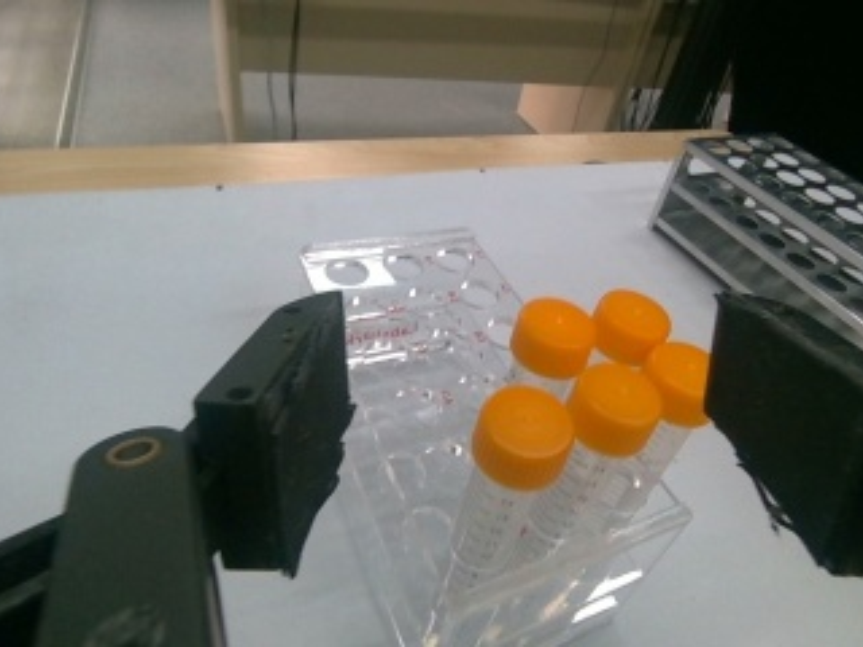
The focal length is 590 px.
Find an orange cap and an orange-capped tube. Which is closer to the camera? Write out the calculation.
Orange cap: at (521, 435), depth ≈ 12.1 cm
Orange-capped tube: at (629, 316), depth ≈ 15.7 cm
Depths: 12.1 < 15.7
Closer to the camera: orange cap
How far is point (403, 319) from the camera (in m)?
0.219
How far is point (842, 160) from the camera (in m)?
1.199
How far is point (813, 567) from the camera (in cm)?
25.2
